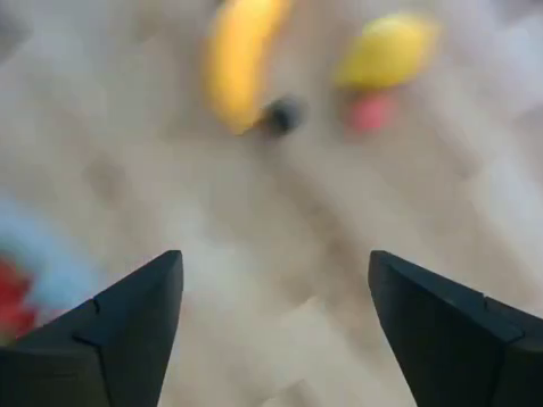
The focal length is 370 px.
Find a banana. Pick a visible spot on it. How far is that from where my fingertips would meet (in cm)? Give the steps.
Where the fingertips would meet: at (287, 266), depth ≈ 10.9 cm
Banana: at (248, 18), depth ≈ 23.4 cm
Forward = object depth − fingertip depth = 23.4 − 10.9 = 12.5 cm
Right of the fingertips ≈ -1.2 cm
Down from the fingertips ≈ -13.5 cm
Total distance = √(forward² + right² + down²) = √(12.5² + (-1.2)² + (-13.5)²) = 18.4 cm
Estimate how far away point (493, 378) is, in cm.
6.2
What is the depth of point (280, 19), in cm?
24.6
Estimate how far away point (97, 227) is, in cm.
27.2
